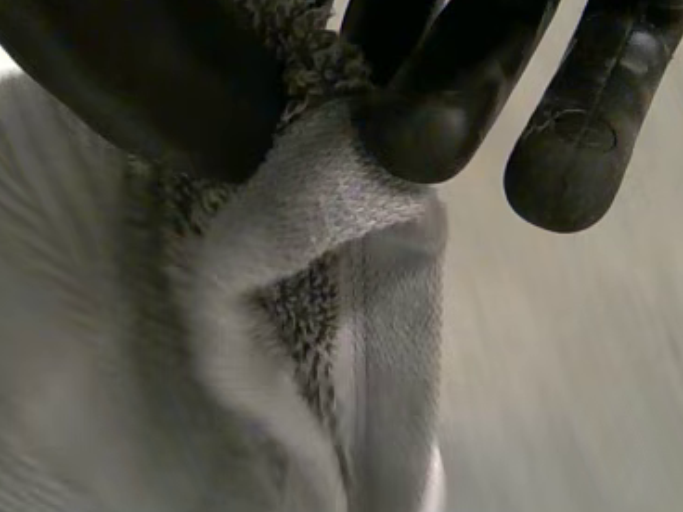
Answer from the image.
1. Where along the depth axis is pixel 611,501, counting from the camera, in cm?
Approx. 63.7 centimetres
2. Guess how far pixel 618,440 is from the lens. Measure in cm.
Approx. 61.9 centimetres
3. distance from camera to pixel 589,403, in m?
Approx. 0.616 metres
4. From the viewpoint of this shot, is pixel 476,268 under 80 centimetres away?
Yes
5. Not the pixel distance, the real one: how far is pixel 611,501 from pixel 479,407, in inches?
Approx. 5.4 inches
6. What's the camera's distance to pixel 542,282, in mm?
Approx. 595 millimetres
